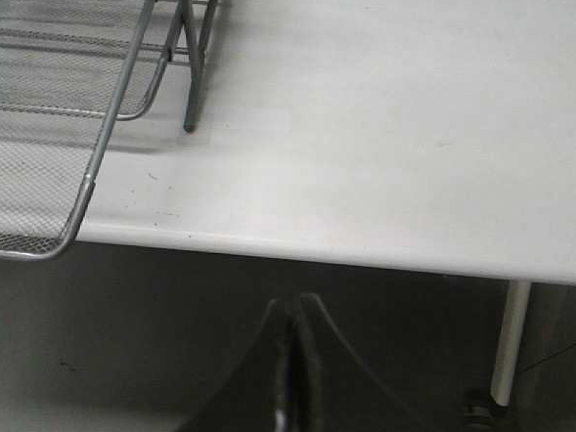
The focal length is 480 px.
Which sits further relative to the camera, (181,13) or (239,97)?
(239,97)

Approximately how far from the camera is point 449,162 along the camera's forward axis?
449mm

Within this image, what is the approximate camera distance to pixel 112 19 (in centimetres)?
53.1

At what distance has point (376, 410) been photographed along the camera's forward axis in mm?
68

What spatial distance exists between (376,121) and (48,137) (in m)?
0.314

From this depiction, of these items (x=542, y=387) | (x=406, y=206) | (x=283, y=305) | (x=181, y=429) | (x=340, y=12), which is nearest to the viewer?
(x=181, y=429)

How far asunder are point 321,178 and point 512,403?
0.797 meters

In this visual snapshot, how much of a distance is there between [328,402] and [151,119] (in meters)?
0.437

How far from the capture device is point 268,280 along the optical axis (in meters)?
1.122

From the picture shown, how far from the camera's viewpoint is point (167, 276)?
1.154 metres

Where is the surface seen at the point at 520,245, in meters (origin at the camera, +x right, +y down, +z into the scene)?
(0.196, 0.025, 0.409)

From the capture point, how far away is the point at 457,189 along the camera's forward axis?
0.435 m

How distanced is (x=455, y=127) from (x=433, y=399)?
2.421 feet

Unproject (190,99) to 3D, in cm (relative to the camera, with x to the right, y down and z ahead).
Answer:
(-9.6, -11.4, 47.0)

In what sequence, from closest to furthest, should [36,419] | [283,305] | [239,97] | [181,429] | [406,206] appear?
[181,429] < [283,305] < [406,206] < [239,97] < [36,419]

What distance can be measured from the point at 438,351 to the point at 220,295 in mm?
504

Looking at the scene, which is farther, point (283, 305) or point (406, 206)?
point (406, 206)

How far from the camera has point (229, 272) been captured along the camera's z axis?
1.147 meters

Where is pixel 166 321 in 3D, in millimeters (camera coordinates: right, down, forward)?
(-277, 240, 1113)

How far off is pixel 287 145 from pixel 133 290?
818 mm

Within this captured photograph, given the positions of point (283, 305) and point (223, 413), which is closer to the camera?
point (223, 413)

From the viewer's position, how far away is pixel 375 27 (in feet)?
1.766

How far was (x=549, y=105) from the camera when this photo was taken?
1.596 feet
